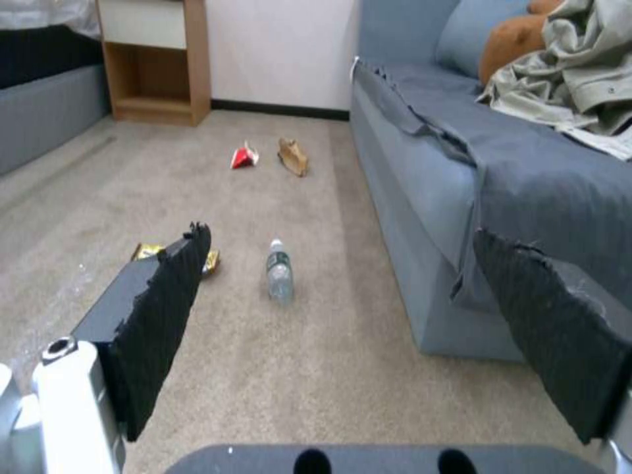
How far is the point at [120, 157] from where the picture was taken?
Close to 1.265 m.

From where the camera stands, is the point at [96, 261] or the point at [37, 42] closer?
The point at [96, 261] is closest.

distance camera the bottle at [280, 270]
It's roughly 0.712 m from the lens.

